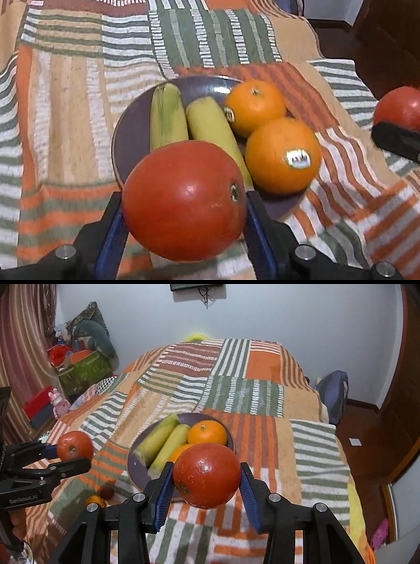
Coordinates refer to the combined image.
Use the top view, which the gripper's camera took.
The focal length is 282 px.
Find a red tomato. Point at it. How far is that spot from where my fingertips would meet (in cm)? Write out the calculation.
Where the fingertips would meet: at (186, 200), depth ≈ 13.1 cm
Red tomato: at (182, 198), depth ≈ 8.7 cm
Ahead = object depth - fingertip depth = 8.7 - 13.1 = -4.4 cm
Right of the fingertips ≈ -0.1 cm
Down from the fingertips ≈ -1.2 cm
Distance = √(ahead² + right² + down²) = √((-4.4)² + (-0.1)² + (-1.2)²) = 4.6 cm
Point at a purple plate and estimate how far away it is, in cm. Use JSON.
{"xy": [125, 134], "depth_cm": 26.6}
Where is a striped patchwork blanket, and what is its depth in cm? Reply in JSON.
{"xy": [76, 87], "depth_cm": 31.8}
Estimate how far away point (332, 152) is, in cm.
28.0
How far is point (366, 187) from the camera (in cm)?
26.0
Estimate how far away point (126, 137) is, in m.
0.263
